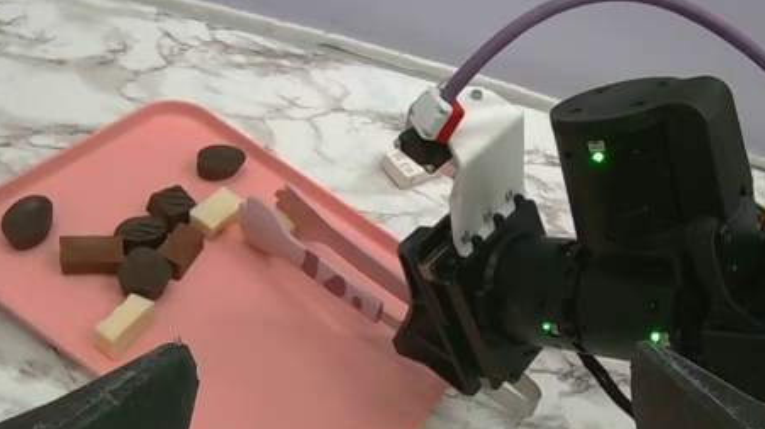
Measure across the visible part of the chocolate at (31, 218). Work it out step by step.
True size ≈ 3.5 cm
Endpoints: (8, 242), (50, 200)
Apparent size = √((50 − 8)² + (242 − 200)²) = 59 px
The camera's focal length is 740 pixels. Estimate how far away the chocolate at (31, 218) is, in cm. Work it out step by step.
Distance from the camera = focal length × true size / apparent size = 740 × 3.5 / 59 = 43.9 cm
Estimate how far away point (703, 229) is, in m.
0.286
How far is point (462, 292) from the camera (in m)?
0.366
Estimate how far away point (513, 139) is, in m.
0.366
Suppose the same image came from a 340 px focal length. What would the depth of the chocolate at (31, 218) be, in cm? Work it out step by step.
Distance from the camera = focal length × true size / apparent size = 340 × 3.5 / 59 = 20.2 cm
